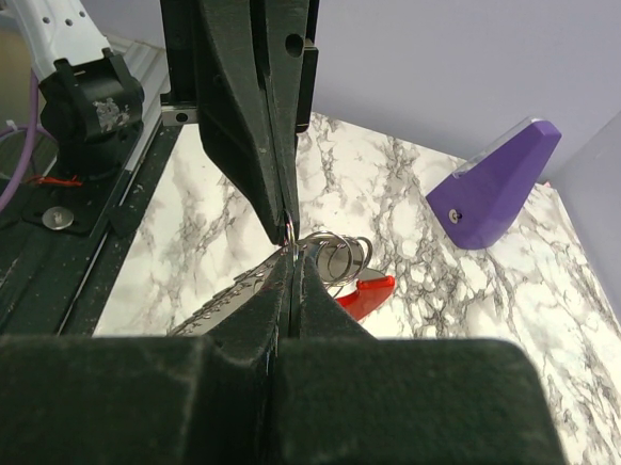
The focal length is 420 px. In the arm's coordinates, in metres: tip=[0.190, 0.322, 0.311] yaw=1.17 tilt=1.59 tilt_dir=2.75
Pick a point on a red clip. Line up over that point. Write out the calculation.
Red clip: at (369, 294)
Spot straight below the gripper: (189, 449)
Error right in the image ≈ 0.054 m
Error up in the image ≈ 0.024 m
Image right, in the arm's axes = (cos(yaw), sin(yaw)) = (cos(1.17), sin(1.17)) = (0.390, 0.921)
Image up, in the arm's axes = (-sin(yaw), cos(yaw)) = (-0.921, 0.390)
Move = error right × image right + error up × image up = 0.054 × (0.390, 0.921) + 0.024 × (-0.921, 0.390) = (-0.001, 0.059) m
New position = tip + move = (0.190, 0.322) + (-0.001, 0.059) = (0.189, 0.381) m
Distance to move = √((-0.001)² + 0.059²) = 0.059 m
Lined up to begin with (within 0.02 m)? 0.059 ≥ 0.02, so no
